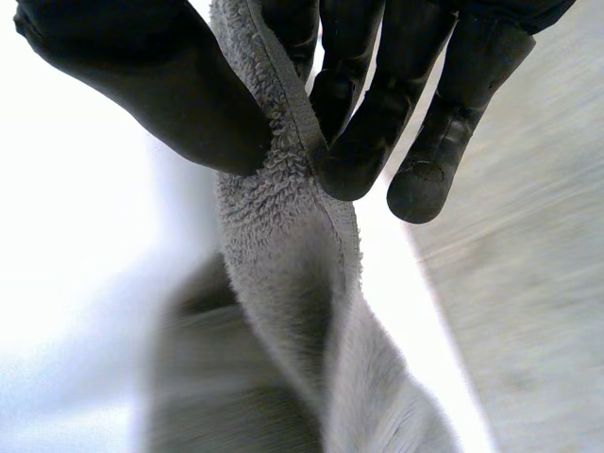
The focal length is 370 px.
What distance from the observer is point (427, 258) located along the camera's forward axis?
61.6 cm

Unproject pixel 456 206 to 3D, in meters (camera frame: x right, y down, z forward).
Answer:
(0.253, -0.028, 0.596)

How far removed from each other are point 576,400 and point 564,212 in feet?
0.776

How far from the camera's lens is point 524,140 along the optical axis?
1.776ft

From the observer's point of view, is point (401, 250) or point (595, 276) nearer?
point (595, 276)

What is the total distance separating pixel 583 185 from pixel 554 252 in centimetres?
9.5

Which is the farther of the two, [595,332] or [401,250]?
[401,250]

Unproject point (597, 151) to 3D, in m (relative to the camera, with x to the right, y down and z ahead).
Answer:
(0.389, -0.093, 0.478)

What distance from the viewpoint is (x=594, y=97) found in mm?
489

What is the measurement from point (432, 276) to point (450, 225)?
87 mm

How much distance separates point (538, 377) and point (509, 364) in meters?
0.036

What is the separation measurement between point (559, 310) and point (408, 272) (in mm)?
198

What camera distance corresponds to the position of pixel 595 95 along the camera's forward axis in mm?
489

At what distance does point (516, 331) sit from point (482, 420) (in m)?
0.134

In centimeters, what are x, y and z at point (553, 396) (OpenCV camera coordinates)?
(32.6, 22.2, 47.0)

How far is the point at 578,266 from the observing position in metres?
0.474

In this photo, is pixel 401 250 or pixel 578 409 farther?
pixel 401 250

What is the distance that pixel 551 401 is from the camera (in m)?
0.471

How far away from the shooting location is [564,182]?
0.498m

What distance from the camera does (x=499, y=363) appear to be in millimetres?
518

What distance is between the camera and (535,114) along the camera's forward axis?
21.08 inches
